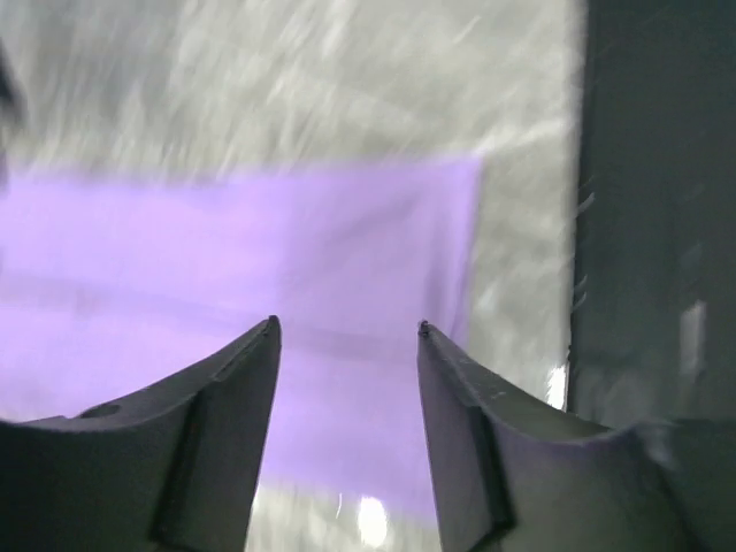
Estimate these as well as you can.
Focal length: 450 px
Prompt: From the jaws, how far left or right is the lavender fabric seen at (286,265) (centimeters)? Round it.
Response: Probably 6 centimeters to the left.

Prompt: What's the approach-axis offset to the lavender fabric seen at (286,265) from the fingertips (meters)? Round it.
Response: Something like 0.14 meters.

